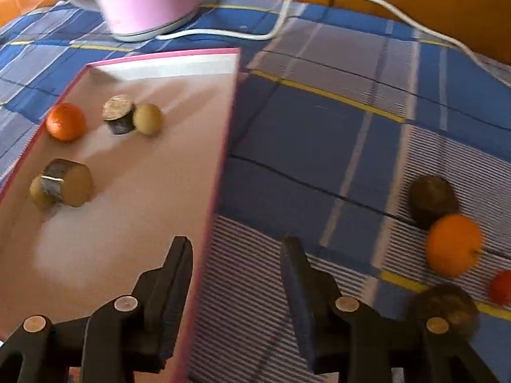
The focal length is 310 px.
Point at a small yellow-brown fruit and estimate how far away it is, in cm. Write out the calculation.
Position in the image: (147, 118)
Edge pixels: (144, 135), (152, 104)
Span in pixels = √((152 - 144)² + (135 - 104)²) = 32 px
True span ≈ 2.8 cm
Depth = focal length × true span / span in pixels = 310 × 2.8 / 32 = 27.1 cm
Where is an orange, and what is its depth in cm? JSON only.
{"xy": [453, 244], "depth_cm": 15.0}
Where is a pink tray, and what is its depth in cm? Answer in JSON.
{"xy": [227, 113], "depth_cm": 23.2}
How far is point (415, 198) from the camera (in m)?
0.19
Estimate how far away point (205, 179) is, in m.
0.23
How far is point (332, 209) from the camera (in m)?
0.21
